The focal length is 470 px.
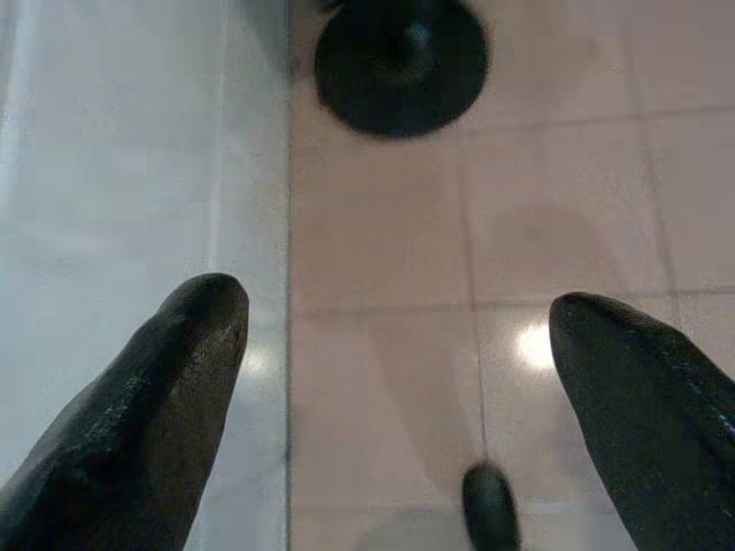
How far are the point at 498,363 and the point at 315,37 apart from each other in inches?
25.60

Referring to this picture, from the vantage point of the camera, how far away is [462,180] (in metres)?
0.74

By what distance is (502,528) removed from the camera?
610 millimetres

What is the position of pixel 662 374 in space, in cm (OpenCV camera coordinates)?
(4.2, 1.5, 6.8)

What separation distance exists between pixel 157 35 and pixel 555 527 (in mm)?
705

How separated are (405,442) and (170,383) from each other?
64.1cm

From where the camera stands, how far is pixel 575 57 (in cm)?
78.4

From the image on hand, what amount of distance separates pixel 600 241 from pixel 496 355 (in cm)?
22.8

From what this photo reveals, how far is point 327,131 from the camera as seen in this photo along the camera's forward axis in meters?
0.81

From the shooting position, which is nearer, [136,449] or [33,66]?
[136,449]

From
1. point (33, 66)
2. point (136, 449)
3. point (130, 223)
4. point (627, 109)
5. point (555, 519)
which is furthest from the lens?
point (627, 109)

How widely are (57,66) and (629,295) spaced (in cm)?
69.4

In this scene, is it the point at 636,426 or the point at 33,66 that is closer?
the point at 636,426

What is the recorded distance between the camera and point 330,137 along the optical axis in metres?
0.80

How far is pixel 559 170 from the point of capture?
723 mm

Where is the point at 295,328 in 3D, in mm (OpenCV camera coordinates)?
(-113, 83, 715)

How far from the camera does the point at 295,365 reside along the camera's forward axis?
704mm

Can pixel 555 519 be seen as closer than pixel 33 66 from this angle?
No

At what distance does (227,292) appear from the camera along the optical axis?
0.09 meters

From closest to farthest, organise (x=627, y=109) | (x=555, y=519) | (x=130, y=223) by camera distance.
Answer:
(x=130, y=223), (x=555, y=519), (x=627, y=109)

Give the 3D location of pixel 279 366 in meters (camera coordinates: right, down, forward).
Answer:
(-0.125, 0.128, 0.654)

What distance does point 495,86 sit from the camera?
2.574 ft

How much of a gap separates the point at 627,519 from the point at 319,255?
2.241 feet
